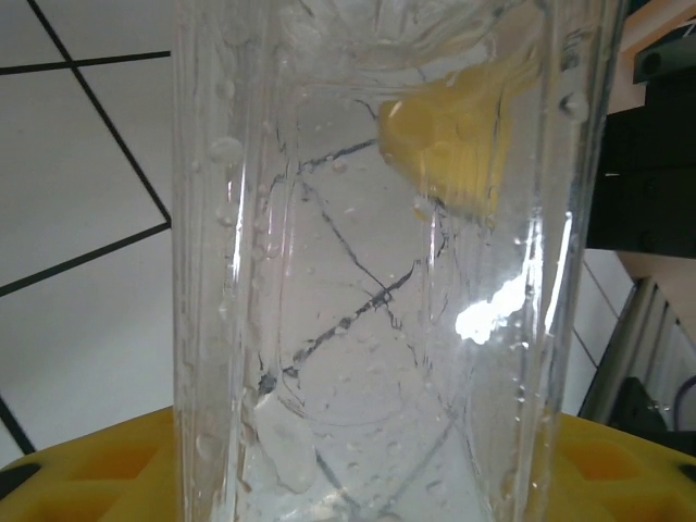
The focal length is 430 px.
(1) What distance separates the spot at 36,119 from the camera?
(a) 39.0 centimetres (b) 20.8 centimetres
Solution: (b) 20.8 centimetres
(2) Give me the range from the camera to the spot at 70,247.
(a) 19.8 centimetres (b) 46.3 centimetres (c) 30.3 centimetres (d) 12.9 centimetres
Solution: (a) 19.8 centimetres
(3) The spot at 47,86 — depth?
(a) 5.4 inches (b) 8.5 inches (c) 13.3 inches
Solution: (b) 8.5 inches
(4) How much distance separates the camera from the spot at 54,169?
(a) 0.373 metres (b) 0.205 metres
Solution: (b) 0.205 metres
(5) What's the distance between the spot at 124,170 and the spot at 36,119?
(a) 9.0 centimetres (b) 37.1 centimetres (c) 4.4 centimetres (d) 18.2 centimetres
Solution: (c) 4.4 centimetres
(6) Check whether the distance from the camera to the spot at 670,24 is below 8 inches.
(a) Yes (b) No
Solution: (b) No
